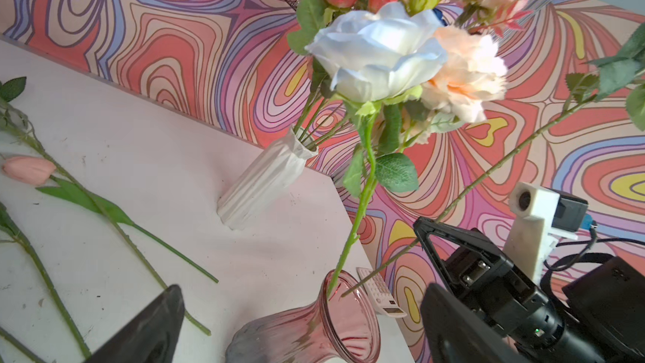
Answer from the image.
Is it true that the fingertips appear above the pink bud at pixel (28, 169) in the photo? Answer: No.
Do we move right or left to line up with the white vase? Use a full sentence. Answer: The side of the gripper that the white vase is on is the left.
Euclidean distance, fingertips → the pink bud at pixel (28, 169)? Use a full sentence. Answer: The separation between the fingertips and the pink bud at pixel (28, 169) measures 42.1 centimetres.
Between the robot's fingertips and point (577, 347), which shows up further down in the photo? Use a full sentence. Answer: In the photo, point (577, 347) appears further down.
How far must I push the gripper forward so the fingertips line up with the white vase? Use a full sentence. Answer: For the fingertips to be even with the white vase, the arm must advance 33.6 centimetres.
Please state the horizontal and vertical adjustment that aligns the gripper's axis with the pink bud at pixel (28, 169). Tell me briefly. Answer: You'd move 35.0 centimetres left and 7.0 centimetres down.
